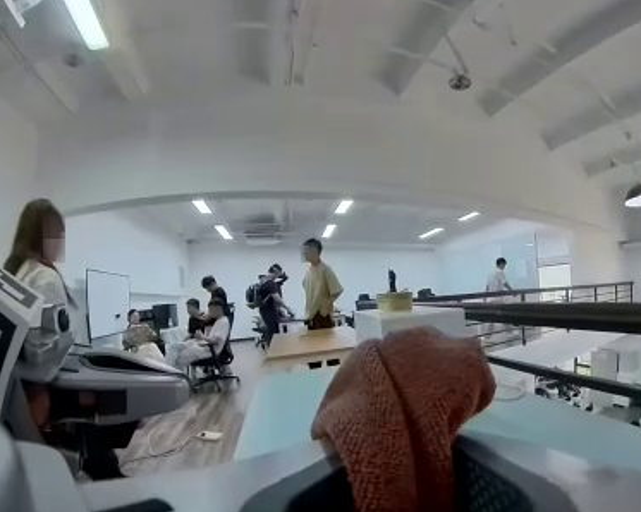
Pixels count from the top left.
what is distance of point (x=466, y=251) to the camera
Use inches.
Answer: 201
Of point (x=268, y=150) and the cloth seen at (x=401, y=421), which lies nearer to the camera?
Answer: cloth seen at (x=401, y=421)
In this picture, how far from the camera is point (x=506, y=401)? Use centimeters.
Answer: 50
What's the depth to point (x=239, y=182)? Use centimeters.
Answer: 272
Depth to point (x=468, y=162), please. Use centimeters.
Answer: 312
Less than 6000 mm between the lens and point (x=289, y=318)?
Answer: Yes.
